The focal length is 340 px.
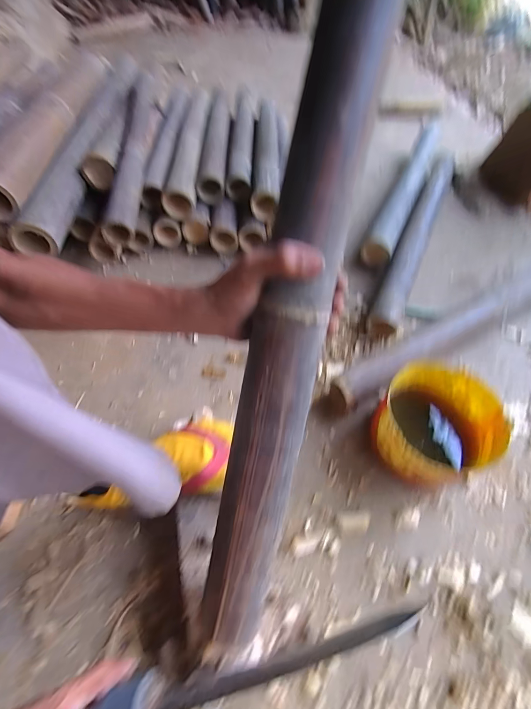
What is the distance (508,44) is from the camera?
136.7 centimetres

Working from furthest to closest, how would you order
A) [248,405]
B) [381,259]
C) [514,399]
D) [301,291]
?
[381,259] → [514,399] → [248,405] → [301,291]

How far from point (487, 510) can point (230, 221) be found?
657mm

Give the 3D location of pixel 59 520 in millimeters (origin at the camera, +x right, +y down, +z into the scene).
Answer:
(-276, 223, 456)

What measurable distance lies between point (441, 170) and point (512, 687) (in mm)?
868

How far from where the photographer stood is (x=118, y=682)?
0.880ft

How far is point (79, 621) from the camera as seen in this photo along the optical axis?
0.395 metres

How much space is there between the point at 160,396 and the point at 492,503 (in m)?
0.511

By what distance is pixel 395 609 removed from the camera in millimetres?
402

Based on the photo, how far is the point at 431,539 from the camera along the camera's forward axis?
0.439 m

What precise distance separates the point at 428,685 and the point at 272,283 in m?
0.456

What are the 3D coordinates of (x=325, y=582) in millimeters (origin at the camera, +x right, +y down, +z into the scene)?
(74, 280, 419)

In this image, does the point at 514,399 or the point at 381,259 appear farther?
the point at 381,259

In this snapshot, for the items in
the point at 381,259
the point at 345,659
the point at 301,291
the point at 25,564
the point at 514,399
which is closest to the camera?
the point at 301,291

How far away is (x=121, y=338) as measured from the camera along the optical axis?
0.623 m

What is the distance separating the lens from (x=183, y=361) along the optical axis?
0.599m

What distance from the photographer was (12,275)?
0.292 meters

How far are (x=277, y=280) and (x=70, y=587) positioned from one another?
45.2 centimetres

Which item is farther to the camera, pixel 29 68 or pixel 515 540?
pixel 29 68

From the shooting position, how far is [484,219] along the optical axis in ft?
2.549

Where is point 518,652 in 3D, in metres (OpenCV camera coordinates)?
(0.280, 0.330, 0.376)

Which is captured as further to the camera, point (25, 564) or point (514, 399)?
point (514, 399)

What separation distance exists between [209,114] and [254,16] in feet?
4.726
